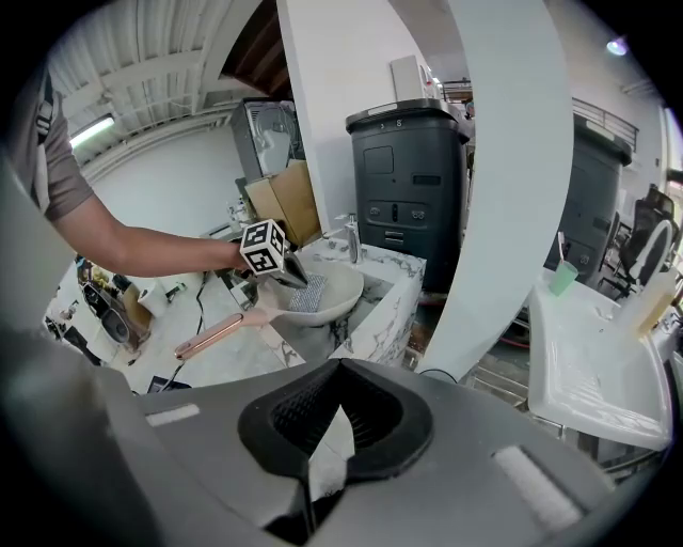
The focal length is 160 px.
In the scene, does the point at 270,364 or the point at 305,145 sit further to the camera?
the point at 270,364

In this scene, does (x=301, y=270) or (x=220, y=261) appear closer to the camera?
(x=220, y=261)

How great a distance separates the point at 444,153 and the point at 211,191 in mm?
3350

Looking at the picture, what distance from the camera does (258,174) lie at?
135.0 cm

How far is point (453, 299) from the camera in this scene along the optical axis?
0.447m

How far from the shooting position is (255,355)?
1.158 meters

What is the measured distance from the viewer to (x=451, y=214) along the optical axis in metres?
0.623

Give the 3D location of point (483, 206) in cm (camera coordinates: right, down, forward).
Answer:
(31.7, -15.6, 27.5)

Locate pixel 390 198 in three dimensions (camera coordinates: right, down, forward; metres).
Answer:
(0.234, -0.382, 0.727)

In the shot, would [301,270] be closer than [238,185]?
Yes

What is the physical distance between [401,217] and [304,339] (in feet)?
2.266

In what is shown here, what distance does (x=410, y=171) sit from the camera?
599mm

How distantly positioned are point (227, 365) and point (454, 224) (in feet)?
6.015

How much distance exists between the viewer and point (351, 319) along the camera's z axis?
0.528 metres

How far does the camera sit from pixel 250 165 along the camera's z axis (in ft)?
4.454

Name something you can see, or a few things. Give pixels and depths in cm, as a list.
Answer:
- scrubber (304, 298): 44.2 cm
- pan (339, 287): 55.2 cm

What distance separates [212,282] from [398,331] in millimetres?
2856

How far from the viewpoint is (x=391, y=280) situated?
0.468 metres
